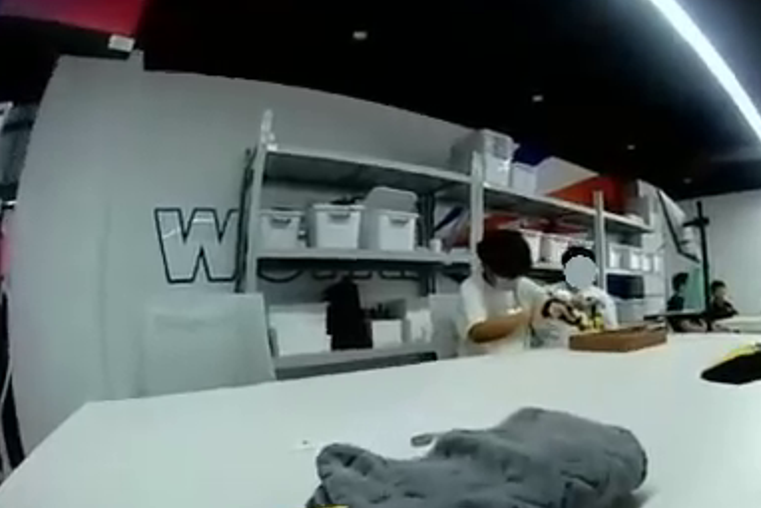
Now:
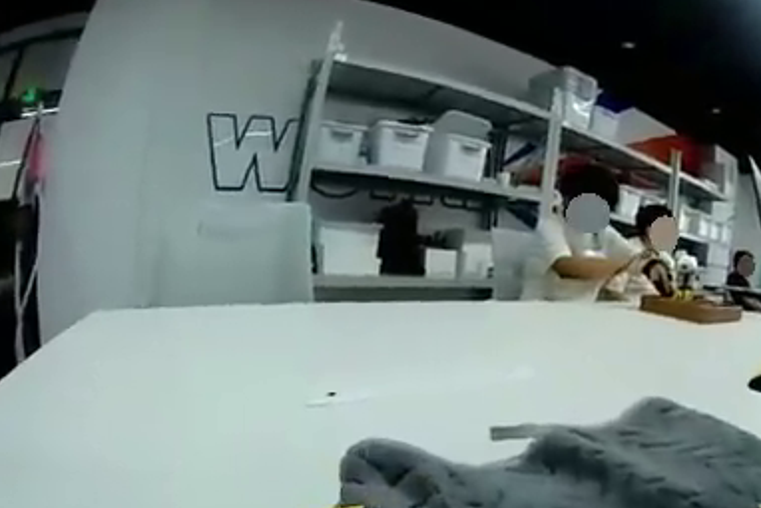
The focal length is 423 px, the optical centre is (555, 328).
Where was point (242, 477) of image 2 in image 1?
[246, 491]
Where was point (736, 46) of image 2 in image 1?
[639, 83]
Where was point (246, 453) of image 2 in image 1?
[246, 479]
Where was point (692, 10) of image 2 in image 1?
[592, 56]
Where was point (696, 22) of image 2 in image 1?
[598, 67]
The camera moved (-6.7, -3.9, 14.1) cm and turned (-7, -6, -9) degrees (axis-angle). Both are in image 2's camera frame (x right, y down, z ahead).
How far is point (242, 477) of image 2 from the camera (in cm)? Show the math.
Same point in image 1: (246, 491)
Lens distortion: too large to triangulate
Estimated depth ≈ 26.2 cm
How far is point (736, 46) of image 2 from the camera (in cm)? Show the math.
Same point in image 1: (639, 83)
Lens distortion: too large to triangulate
Estimated depth ≈ 241.3 cm
